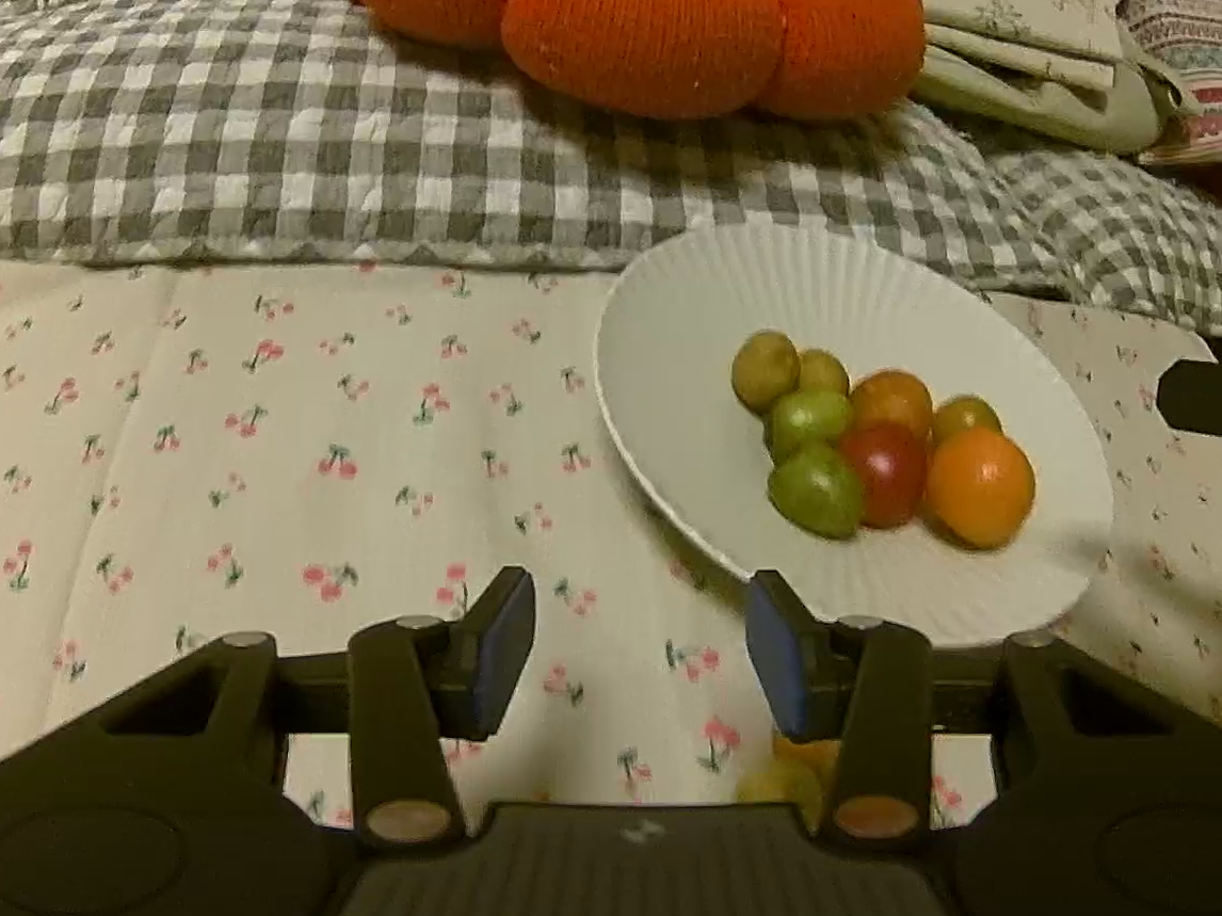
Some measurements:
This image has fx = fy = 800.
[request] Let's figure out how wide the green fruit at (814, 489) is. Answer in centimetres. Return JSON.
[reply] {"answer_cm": 3.4}
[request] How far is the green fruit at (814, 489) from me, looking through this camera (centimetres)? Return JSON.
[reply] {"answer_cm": 26.0}
